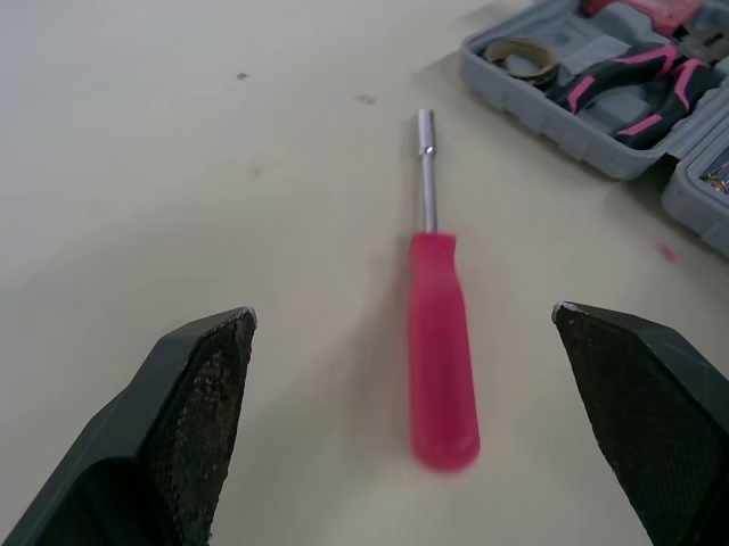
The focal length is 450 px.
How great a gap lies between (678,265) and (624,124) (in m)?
0.08

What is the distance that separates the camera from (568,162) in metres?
0.22

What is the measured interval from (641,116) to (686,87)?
3.2cm

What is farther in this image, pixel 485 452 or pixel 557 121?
pixel 557 121

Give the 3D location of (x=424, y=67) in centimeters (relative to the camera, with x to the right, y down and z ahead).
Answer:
(3.3, -12.2, 25.8)

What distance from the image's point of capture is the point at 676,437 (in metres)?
0.06

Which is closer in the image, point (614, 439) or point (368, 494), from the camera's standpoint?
point (614, 439)

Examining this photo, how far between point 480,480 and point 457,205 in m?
0.12

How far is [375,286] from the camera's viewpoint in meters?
0.17

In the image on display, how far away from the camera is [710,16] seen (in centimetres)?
29.1

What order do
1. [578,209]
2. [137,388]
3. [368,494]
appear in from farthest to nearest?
[578,209] → [368,494] → [137,388]

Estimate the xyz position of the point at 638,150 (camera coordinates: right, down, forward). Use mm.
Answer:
(129, -60, 211)

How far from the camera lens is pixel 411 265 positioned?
0.581ft

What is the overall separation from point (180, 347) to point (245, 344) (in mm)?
26

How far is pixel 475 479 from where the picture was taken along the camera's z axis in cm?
14.0

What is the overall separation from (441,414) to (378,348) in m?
0.04

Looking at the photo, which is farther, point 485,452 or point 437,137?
point 437,137

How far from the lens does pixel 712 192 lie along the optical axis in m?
0.19

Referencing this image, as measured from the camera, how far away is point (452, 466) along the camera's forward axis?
130 millimetres

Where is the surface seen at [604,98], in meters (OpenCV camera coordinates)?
(0.128, -0.097, 0.238)

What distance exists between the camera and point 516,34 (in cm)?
26.0

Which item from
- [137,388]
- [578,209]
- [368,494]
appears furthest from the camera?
[578,209]
